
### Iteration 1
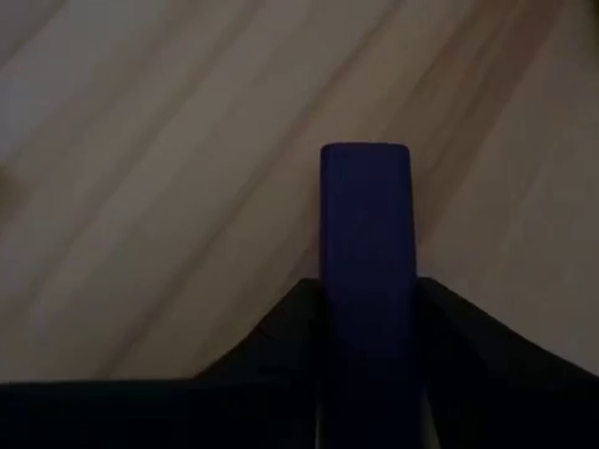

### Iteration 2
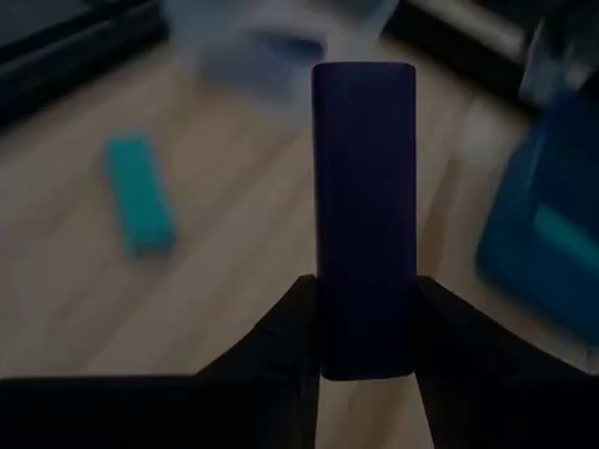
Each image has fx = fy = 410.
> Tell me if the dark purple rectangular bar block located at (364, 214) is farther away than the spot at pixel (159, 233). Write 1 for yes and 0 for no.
0
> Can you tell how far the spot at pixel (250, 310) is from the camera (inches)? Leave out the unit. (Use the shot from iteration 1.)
3.9
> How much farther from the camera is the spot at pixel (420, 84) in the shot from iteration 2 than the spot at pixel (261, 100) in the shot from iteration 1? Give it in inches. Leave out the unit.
10.9
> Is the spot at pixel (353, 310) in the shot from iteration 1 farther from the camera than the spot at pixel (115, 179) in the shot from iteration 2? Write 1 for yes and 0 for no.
0
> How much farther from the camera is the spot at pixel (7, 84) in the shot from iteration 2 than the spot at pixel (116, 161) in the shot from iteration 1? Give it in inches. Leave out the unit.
5.7
